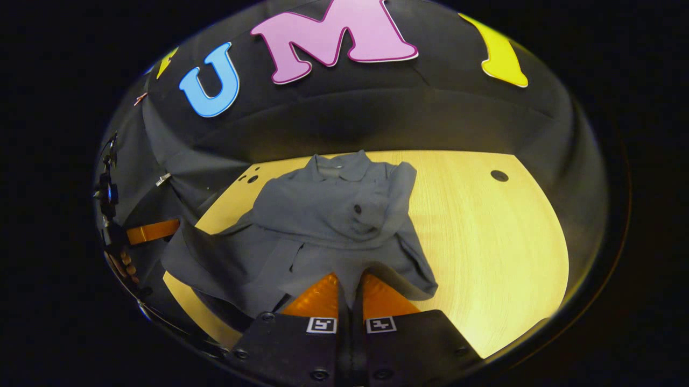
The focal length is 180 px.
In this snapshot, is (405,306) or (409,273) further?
(409,273)

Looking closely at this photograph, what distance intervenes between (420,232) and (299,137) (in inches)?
19.23

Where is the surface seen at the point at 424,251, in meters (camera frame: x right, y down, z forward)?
(0.134, 0.102, 0.258)

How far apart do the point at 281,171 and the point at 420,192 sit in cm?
49.8

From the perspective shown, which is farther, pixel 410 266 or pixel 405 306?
pixel 410 266

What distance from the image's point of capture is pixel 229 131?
20.35 inches

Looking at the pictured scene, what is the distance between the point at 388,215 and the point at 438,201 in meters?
0.133

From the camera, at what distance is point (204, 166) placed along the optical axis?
0.652m

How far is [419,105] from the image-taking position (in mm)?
350

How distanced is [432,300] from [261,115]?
2.199ft

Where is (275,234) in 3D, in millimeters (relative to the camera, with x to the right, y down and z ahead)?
(-159, 92, 359)

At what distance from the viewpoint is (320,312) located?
8.0 centimetres

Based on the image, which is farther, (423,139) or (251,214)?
(423,139)

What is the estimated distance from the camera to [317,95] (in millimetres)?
372

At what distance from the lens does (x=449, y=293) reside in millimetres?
185

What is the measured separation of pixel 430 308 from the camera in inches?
6.98

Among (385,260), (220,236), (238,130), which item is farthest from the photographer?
(238,130)

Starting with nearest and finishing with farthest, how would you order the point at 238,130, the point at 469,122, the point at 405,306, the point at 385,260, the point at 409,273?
1. the point at 405,306
2. the point at 409,273
3. the point at 385,260
4. the point at 469,122
5. the point at 238,130

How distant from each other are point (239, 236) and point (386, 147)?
1.728 ft

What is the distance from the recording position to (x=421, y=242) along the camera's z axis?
0.273m

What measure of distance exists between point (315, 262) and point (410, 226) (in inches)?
7.22

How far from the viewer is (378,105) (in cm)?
38.0

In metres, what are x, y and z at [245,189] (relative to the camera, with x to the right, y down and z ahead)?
(-0.397, -0.039, 0.600)
